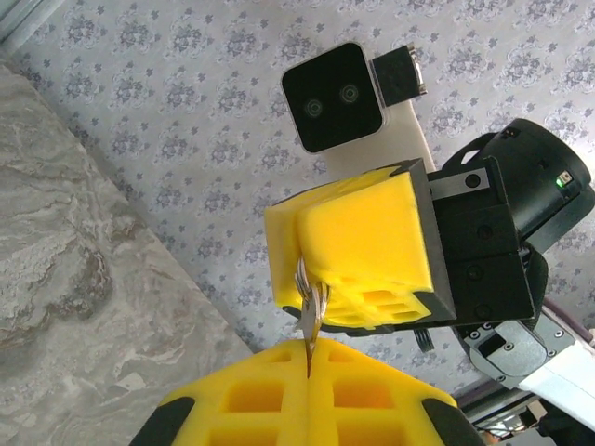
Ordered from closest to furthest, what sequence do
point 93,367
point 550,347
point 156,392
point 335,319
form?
point 335,319, point 550,347, point 93,367, point 156,392

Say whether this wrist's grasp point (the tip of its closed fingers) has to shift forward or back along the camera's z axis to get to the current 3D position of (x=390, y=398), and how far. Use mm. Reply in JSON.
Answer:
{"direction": "back", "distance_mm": 27}

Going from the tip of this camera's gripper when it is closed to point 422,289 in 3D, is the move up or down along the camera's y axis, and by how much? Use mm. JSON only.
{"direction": "up", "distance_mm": 18}

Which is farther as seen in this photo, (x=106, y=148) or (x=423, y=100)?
(x=106, y=148)

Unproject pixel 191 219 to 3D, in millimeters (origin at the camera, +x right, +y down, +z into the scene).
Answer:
(-197, -7, 652)

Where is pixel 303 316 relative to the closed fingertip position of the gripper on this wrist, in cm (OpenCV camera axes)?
(-0.1, -1.1, 0.0)

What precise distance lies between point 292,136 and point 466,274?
49.6 centimetres

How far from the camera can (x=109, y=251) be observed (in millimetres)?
484

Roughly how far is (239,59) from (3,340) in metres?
0.479

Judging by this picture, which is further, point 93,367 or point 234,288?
point 234,288

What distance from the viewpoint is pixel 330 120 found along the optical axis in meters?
0.172

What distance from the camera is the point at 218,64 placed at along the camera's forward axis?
0.585m

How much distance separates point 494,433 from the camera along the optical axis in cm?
63.1

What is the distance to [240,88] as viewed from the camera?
1.940ft

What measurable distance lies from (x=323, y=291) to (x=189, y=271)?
624 mm

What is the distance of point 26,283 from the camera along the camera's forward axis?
35.8 centimetres

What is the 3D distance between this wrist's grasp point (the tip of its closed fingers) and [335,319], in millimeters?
36

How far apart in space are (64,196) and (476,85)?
0.616 metres

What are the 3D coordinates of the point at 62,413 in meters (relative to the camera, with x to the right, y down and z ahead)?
(-0.210, 0.166, 0.316)

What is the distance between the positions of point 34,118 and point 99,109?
11.9 cm

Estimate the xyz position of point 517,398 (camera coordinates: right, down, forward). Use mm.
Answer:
(367, 298, 614)

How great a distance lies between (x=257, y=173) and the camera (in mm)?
624

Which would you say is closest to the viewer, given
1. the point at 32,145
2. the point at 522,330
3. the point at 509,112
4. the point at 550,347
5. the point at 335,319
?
the point at 335,319

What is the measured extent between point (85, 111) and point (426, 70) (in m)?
0.569

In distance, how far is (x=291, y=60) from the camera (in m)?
0.576

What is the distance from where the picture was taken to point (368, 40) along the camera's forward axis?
559mm

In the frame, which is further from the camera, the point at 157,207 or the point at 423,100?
the point at 157,207
